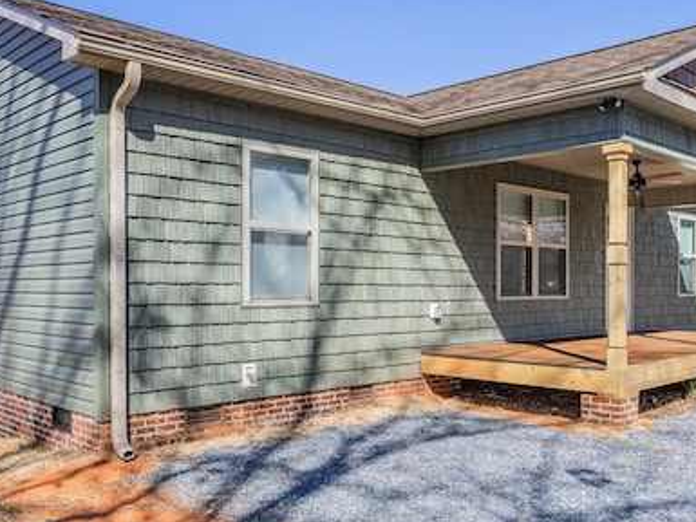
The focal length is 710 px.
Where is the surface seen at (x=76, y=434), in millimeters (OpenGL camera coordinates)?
(-2284, -1461, -5854)

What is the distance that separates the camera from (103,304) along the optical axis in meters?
5.60

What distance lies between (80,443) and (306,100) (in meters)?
3.68

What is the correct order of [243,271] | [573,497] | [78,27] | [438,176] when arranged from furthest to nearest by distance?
[438,176] → [243,271] → [78,27] → [573,497]

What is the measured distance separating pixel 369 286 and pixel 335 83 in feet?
8.27

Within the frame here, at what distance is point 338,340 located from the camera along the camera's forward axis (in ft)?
24.1

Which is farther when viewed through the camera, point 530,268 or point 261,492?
point 530,268

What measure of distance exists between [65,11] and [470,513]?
19.1ft

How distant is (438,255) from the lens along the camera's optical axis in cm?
843

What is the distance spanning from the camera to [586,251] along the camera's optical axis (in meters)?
10.6

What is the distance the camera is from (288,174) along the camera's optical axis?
702 centimetres

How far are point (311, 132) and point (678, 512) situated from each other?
4700 millimetres

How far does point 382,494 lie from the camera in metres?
4.64

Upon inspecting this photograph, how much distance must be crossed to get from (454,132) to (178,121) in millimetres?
3254

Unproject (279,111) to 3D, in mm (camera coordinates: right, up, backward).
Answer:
(-668, 1448, -6898)

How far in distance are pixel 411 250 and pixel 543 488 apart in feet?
12.4

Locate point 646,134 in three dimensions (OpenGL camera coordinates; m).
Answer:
(2.91, 1.23, -7.02)

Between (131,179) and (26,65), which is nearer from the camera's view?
(131,179)

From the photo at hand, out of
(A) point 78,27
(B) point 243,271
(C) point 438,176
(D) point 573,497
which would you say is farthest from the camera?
(C) point 438,176

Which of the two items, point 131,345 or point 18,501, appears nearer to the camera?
point 18,501

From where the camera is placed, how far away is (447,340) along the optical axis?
28.0 feet

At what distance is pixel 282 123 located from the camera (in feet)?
22.8

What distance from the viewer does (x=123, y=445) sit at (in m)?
5.55
